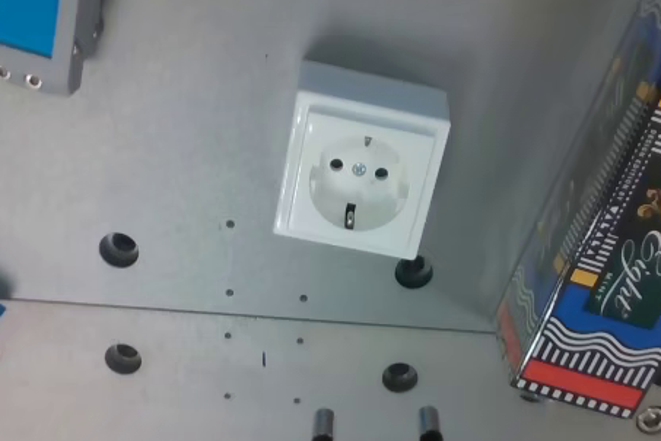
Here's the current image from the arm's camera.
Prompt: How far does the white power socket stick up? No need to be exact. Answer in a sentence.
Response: I'd say 2 inches.

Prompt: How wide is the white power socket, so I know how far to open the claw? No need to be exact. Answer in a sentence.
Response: I'd put it at 2 inches.

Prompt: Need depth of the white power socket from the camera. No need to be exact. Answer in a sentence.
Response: Its depth is about 14 inches.

